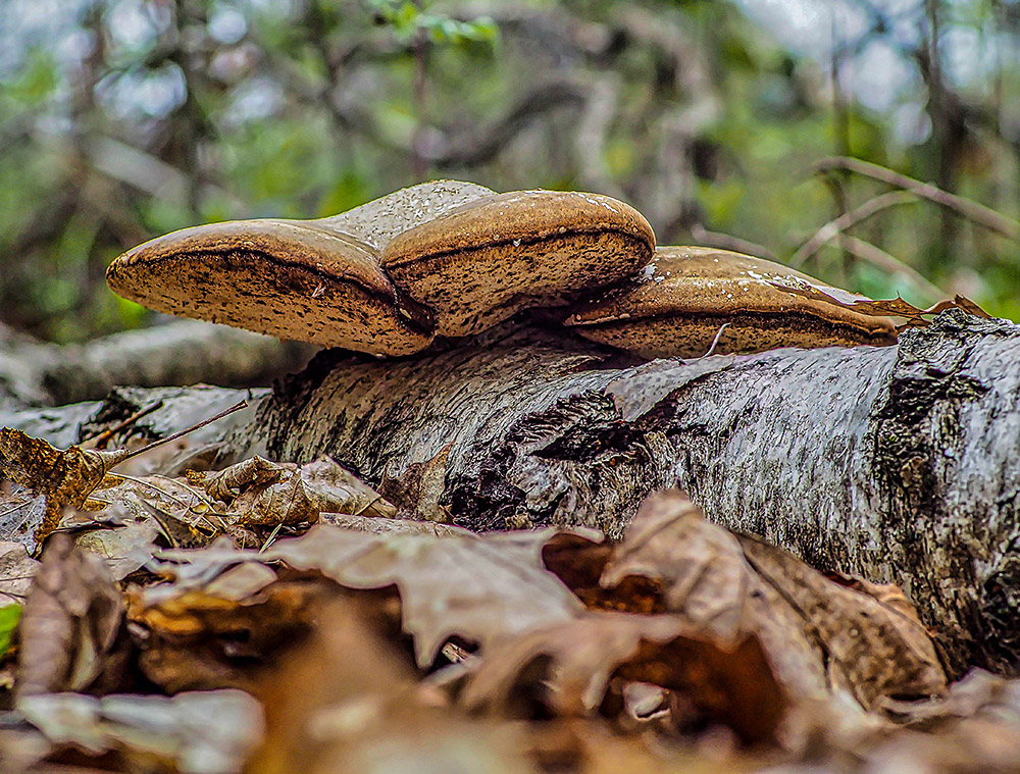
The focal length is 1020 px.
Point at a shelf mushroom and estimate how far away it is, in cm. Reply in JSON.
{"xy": [413, 270], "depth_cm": 33.9}
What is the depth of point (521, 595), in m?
0.207
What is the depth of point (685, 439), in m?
0.310
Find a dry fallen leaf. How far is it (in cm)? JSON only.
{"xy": [773, 607], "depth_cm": 21.7}
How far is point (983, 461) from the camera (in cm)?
24.9
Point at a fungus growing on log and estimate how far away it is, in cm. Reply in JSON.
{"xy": [717, 302], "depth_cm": 35.8}
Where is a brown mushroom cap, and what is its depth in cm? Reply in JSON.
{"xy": [294, 272], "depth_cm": 33.3}
